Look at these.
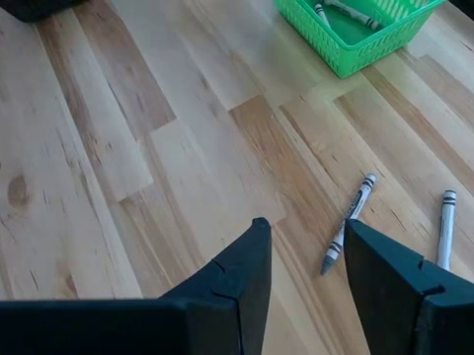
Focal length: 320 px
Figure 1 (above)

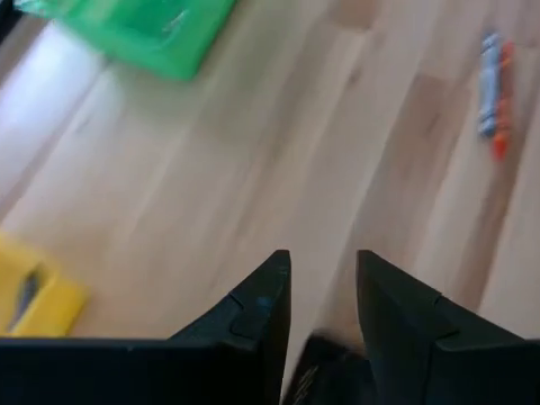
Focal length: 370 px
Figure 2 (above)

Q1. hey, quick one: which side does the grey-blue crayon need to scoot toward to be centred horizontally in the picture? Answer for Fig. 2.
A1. Left

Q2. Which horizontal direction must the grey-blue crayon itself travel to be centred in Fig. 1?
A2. Left

